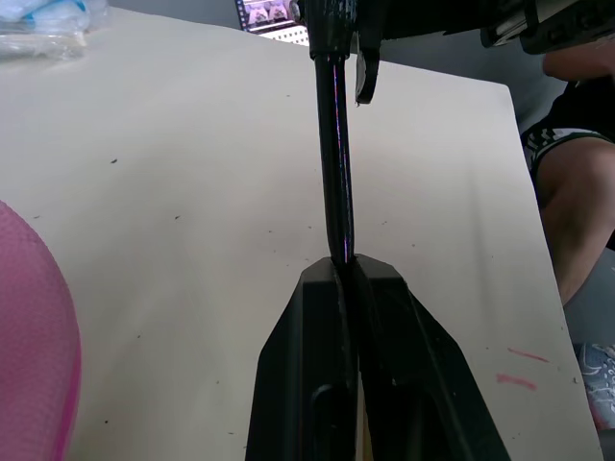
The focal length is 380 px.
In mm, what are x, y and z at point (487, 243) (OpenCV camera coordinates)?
(133, 10, 277)

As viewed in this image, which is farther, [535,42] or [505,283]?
[505,283]

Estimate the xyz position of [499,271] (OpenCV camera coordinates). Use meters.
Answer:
(0.131, 0.028, 0.258)

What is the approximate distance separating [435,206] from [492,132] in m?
0.169

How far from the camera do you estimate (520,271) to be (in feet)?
0.851

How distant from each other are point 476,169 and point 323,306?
0.328 m

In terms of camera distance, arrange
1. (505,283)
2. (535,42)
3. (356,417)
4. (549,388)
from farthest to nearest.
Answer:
(505,283), (549,388), (535,42), (356,417)

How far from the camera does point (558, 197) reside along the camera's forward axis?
0.849 metres

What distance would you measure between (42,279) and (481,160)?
36.1cm

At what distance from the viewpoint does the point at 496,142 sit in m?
0.393

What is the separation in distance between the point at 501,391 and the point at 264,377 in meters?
0.179

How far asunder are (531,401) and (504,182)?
20.7 cm

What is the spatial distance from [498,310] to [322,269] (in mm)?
189

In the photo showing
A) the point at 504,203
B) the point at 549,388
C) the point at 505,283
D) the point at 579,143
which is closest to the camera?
the point at 549,388

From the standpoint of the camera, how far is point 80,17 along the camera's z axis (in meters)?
0.483

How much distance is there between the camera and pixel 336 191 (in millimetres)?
90

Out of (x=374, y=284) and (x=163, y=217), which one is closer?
(x=374, y=284)

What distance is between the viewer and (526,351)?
0.697 ft

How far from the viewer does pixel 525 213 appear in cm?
30.8

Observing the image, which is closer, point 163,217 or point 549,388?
point 549,388

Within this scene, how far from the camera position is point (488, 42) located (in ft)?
0.440

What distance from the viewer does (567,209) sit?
831 mm

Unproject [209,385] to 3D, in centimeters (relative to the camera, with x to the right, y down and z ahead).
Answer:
(-4.8, 7.5, 18.1)
